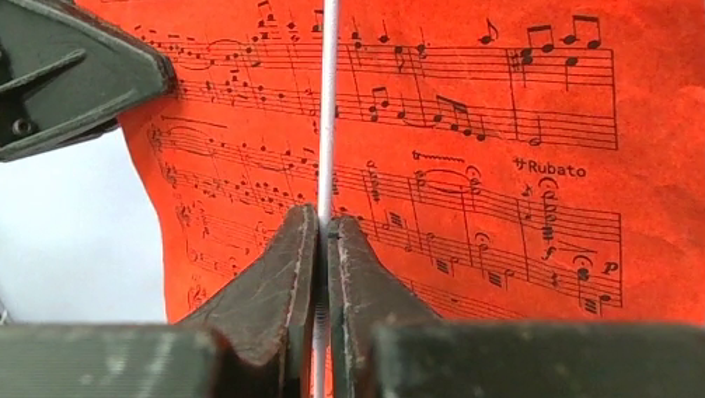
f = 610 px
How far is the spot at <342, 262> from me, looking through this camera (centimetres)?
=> 10.8 centimetres.
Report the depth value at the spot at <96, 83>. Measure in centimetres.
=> 21.3 centimetres.
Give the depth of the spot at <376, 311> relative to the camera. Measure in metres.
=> 0.086 metres.
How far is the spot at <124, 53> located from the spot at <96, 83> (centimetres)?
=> 1.9 centimetres.
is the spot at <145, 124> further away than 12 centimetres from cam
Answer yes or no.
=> Yes.
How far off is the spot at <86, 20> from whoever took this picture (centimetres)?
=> 20.5 centimetres.
